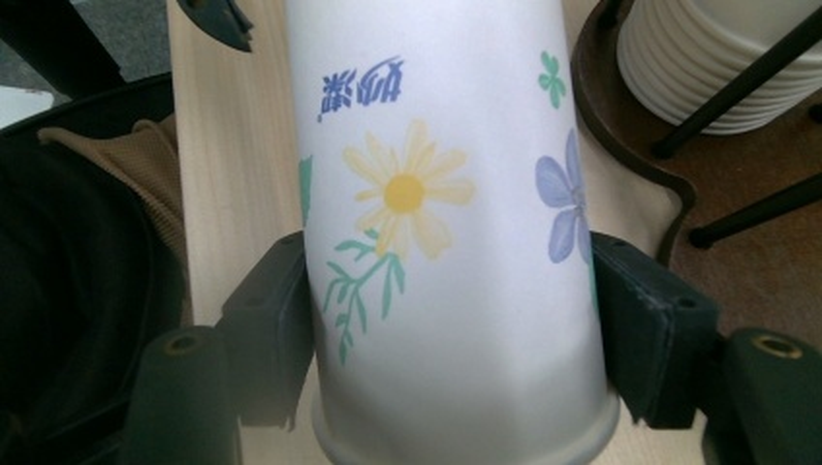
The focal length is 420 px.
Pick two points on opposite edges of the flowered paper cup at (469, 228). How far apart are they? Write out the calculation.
True size: about 4.3 cm
Opposite edges: (306, 239), (586, 221)
Apparent size = sqrt((586 - 306)^2 + (239 - 221)^2) = 281 px
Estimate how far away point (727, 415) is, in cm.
5.8
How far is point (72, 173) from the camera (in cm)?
25.8
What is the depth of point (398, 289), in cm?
5.7
